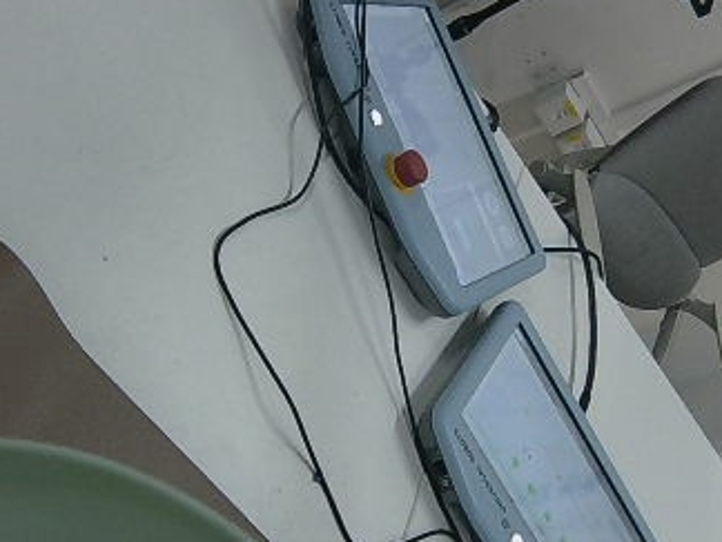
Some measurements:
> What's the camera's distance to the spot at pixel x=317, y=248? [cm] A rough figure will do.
78 cm
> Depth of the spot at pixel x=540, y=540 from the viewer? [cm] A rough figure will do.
83 cm
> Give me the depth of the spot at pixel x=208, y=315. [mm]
663 mm
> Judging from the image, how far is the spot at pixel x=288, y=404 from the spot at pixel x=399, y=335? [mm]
161 mm
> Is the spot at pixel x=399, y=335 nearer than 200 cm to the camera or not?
Yes
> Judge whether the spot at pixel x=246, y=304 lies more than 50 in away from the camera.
No
